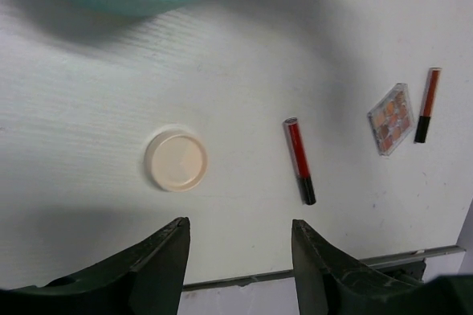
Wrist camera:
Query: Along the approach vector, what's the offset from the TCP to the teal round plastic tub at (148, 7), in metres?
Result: I'd say 0.111 metres.
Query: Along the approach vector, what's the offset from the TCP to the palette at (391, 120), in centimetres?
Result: Around 24.7 centimetres forward.
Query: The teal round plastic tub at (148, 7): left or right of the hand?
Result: Left.
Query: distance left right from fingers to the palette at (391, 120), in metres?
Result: About 0.186 metres right, I think.
